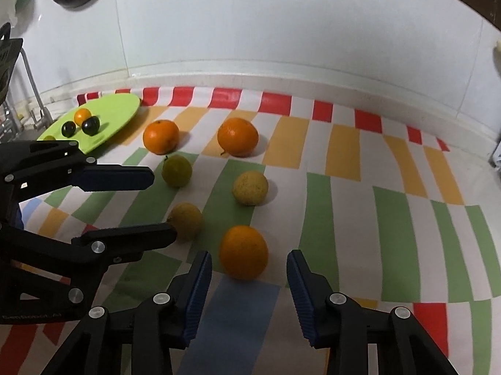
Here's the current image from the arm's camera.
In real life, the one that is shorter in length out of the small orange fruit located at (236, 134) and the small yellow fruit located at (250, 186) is the small yellow fruit.
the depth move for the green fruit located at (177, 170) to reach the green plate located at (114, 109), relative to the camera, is farther
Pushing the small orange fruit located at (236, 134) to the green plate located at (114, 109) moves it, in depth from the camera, farther
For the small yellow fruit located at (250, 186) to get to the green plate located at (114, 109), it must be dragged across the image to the left.
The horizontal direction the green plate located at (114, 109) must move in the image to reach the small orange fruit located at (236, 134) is right.
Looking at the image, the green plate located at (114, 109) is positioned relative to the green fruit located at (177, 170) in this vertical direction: up.
